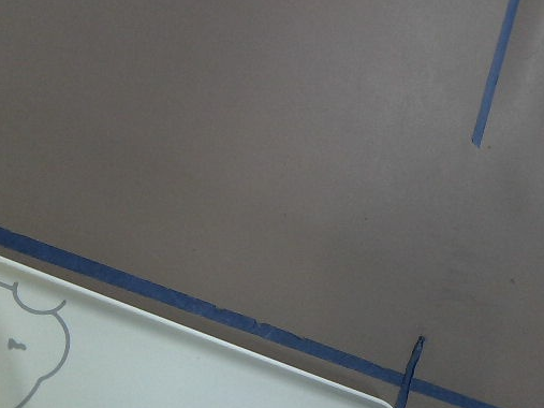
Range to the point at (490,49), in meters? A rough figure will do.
about 0.45 meters

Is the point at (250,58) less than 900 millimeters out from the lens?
yes

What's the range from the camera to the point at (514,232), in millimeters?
about 447 millimeters

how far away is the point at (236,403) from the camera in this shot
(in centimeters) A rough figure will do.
about 34 centimeters

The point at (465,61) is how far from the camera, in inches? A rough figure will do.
about 17 inches

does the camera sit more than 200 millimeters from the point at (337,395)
yes

